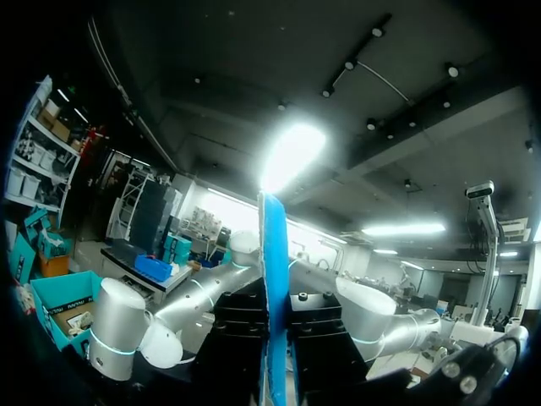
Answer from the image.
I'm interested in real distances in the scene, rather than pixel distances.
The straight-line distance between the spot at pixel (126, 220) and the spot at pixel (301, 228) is 442 cm.
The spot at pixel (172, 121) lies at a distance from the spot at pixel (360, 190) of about 358 cm.
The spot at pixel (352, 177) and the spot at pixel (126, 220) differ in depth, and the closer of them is the spot at pixel (352, 177).
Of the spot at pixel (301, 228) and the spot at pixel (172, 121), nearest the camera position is the spot at pixel (172, 121).
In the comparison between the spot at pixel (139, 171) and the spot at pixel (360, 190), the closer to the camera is the spot at pixel (360, 190).
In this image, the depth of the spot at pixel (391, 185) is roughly 245 cm.
